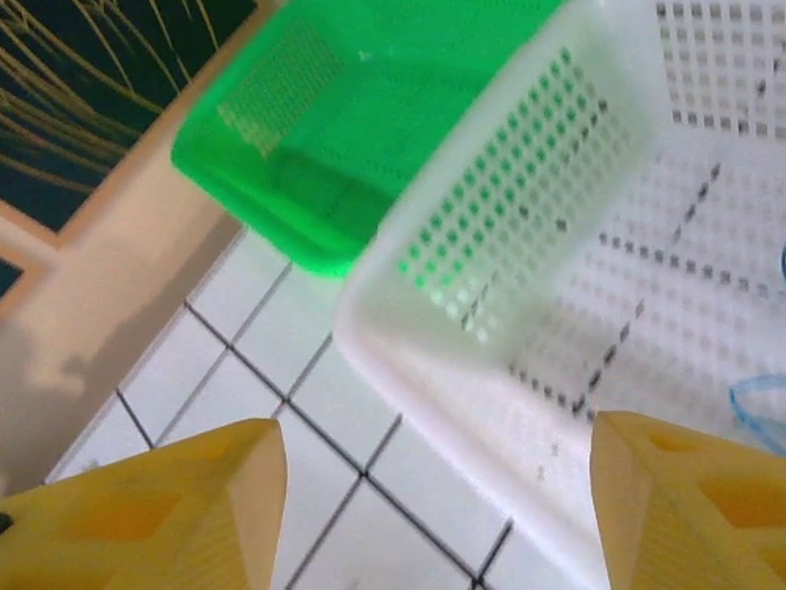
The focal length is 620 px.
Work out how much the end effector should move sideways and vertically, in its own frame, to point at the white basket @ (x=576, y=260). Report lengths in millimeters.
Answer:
92 right and 119 down
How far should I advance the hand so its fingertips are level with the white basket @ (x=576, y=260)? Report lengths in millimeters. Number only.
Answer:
260
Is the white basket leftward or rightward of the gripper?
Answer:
right
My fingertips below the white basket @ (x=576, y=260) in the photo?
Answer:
yes
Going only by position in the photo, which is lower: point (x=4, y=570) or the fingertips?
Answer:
point (x=4, y=570)
